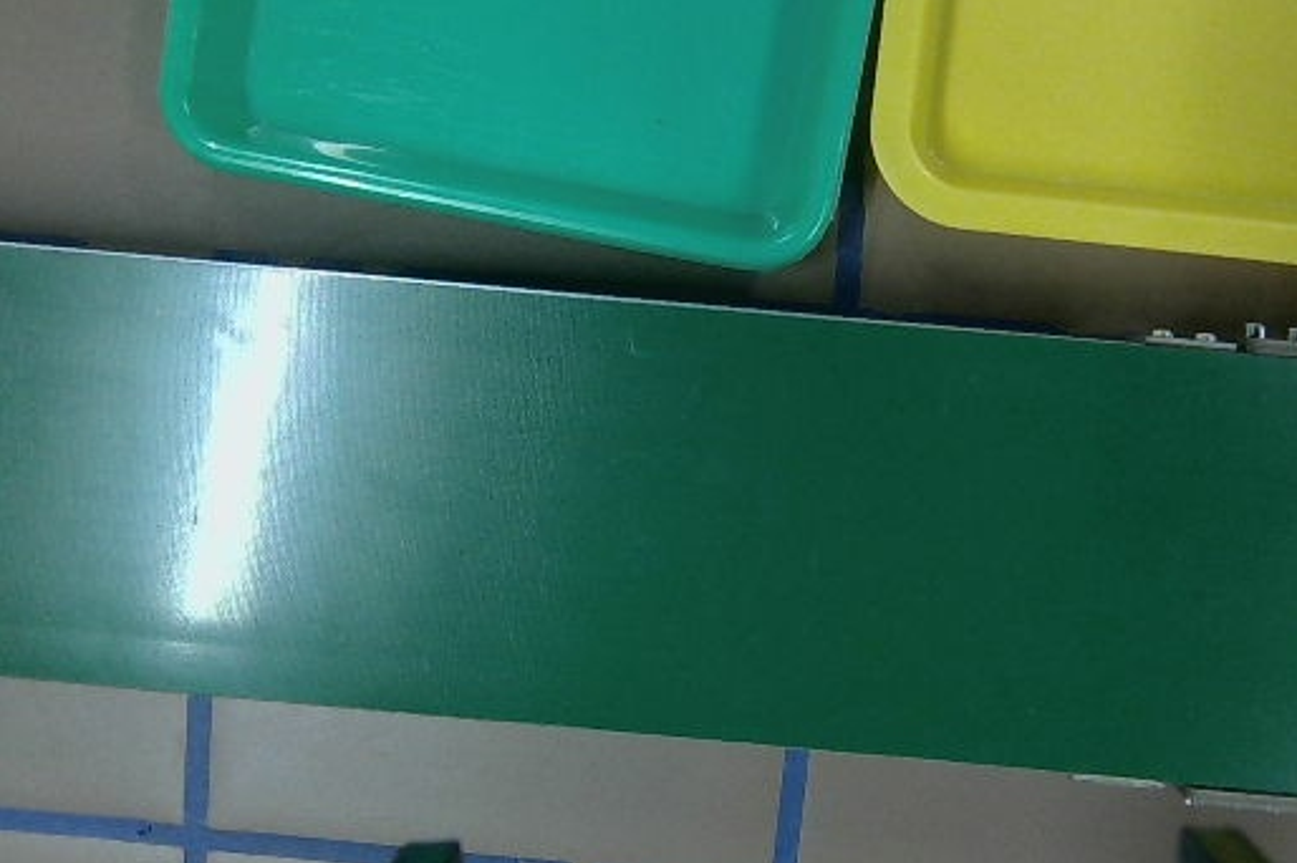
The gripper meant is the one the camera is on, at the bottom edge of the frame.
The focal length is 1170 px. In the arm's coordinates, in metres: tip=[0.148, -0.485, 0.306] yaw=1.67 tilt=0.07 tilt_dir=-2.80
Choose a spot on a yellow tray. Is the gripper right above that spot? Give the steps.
Yellow tray: at (1245, 46)
Going straight down, the gripper lands at: (776, 577)
Gap right in the image ≈ 0.182 m
Gap up in the image ≈ 0.188 m
Image right, in the arm's axes = (cos(yaw), sin(yaw)) = (cos(1.67), sin(1.67)) = (-0.099, 0.995)
Image up, in the arm's axes = (-sin(yaw), cos(yaw)) = (-0.995, -0.099)
Move = gap right · image right + gap up · image up = 0.182 · (-0.099, 0.995) + 0.188 · (-0.995, -0.099) = (-0.205, 0.162) m
New position = tip + move = (0.148, -0.485) + (-0.205, 0.162) = (-0.057, -0.323) m
Distance to move = √((-0.205)² + 0.162²) = 0.261 m
Lined up (within 0.02 m)? 0.261 ≥ 0.02, so no
